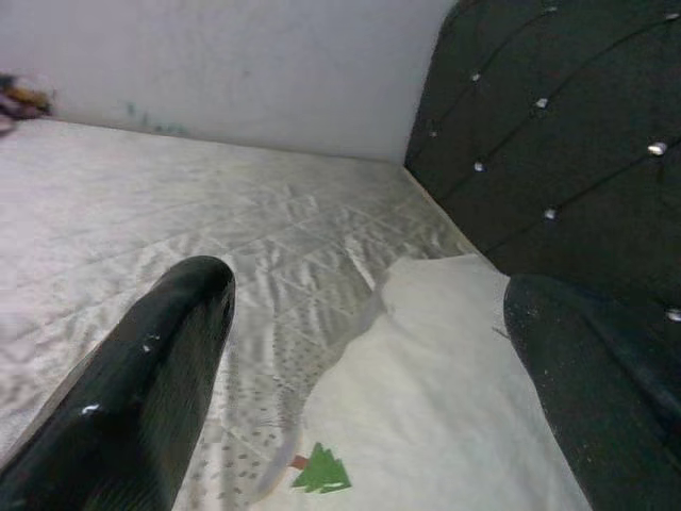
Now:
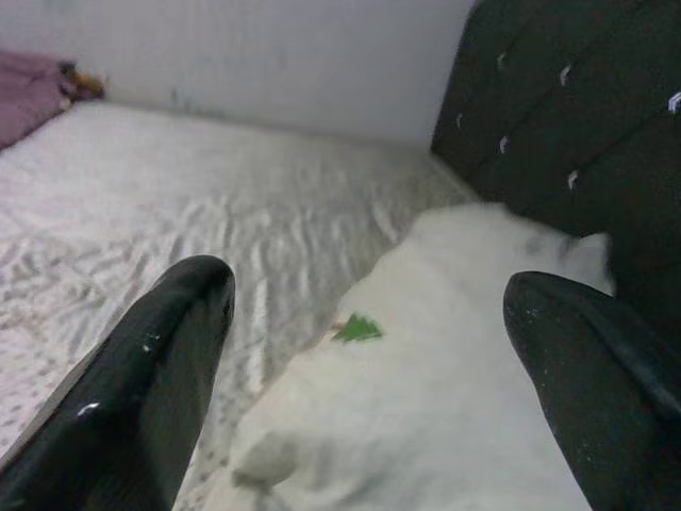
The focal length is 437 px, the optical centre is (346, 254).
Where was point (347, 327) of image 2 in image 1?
[310, 466]
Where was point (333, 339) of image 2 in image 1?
[293, 484]
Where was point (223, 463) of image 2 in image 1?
out of view
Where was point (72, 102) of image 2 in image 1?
[14, 123]
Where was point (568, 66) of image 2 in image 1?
[547, 95]
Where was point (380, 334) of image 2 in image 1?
[346, 485]
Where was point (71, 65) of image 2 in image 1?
[12, 81]
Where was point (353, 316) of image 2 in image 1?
[317, 448]
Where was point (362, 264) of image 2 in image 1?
[333, 320]
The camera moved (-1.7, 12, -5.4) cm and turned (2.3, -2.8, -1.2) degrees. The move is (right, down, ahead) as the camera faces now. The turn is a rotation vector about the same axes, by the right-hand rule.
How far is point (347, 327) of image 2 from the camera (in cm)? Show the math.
Same point in image 1: (310, 466)
Lens distortion: small
With the camera's turn undone = (310, 466) rotated by (-2.3, 2.8, 1.2) degrees = (326, 487)
Parallax in y = 487 − 327 = 160 px
Pixels from centre = 487 − 254 = 233 px
Depth = (focal length × move down − pixels from centre × move ahead) / parallax = (437 × 12 − 233 × (-5.4)) / 160 = (5244 − (-1258.2)) / 160 = 6502.2 / 160 = 40.6 cm
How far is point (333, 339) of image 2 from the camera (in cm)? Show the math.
Same point in image 1: (293, 484)
Lens distortion: small
With the camera's turn undone = (293, 484) rotated by (-2.3, 2.8, 1.2) degrees = (309, 505)
Parallax in y = 505 − 339 = 166 px
Pixels from centre = 505 − 254 = 251 px
Depth = (focal length × move down − pixels from centre × move ahead) / parallax = (437 × 12 − 251 × (-5.4)) / 166 = (5244 − (-1355.4)) / 166 = 6599.4 / 166 = 39.8 cm
